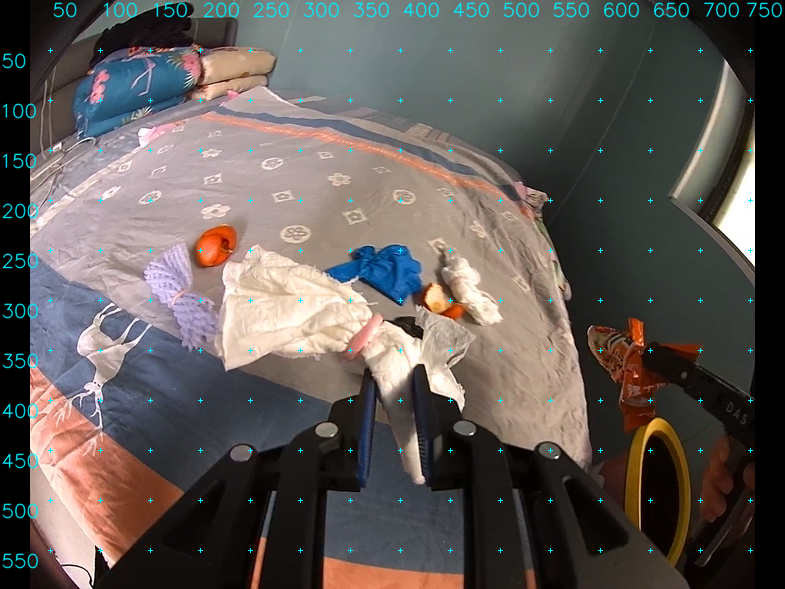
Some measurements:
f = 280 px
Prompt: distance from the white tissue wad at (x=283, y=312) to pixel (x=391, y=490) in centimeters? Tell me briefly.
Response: 17.6 cm

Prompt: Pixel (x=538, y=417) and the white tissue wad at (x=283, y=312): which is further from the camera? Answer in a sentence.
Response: Pixel (x=538, y=417), it's more distant.

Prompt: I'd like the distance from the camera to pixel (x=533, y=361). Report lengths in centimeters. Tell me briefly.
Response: 34.7 cm or so.

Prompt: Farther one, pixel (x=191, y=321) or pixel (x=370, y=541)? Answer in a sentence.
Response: The farther one is pixel (x=191, y=321).

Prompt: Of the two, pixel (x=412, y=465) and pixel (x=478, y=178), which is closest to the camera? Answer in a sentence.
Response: Pixel (x=412, y=465) sits closer.

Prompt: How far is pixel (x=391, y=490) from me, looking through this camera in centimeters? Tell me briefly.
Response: About 19.5 cm.

